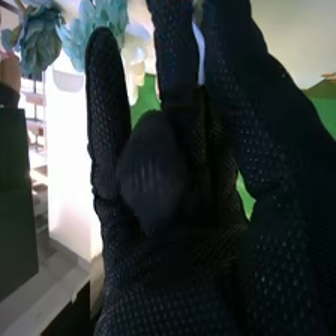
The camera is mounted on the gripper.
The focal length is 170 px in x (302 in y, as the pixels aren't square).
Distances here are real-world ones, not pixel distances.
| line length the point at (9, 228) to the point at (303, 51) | 82.6 cm |
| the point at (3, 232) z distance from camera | 57.2 cm |
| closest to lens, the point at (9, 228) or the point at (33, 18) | the point at (33, 18) |
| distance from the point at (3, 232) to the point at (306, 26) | 82.5 cm |
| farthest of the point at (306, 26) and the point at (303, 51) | the point at (303, 51) |
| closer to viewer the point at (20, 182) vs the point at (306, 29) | the point at (306, 29) |
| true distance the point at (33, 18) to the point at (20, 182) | 63.7 cm |
